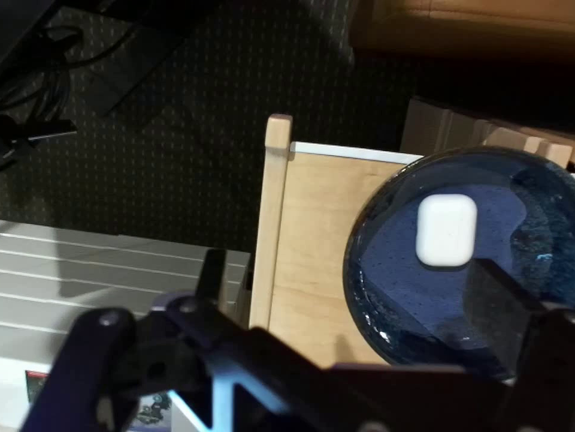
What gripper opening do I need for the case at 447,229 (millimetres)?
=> 47
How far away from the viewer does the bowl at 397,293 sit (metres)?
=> 0.389
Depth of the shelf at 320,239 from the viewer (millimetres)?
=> 397
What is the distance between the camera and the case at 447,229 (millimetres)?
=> 357
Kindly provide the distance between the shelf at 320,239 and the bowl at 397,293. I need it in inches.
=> 3.3
